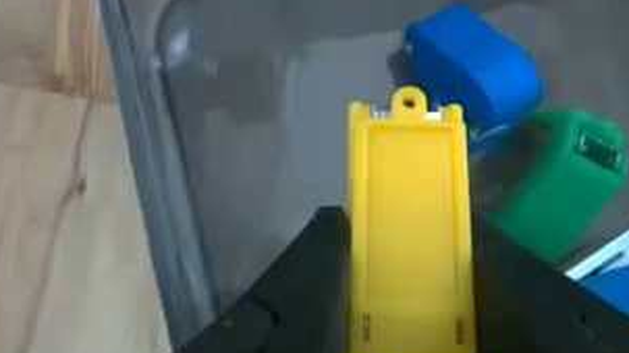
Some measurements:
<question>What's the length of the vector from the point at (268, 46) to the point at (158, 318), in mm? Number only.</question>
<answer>80</answer>
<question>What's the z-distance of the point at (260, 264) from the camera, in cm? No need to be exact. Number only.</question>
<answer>18</answer>
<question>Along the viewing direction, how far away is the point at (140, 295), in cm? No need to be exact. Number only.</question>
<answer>17</answer>
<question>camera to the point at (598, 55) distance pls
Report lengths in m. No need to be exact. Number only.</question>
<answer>0.21</answer>
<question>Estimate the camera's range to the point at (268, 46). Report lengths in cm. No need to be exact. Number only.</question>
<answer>19</answer>
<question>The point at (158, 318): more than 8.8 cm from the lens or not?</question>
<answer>yes</answer>
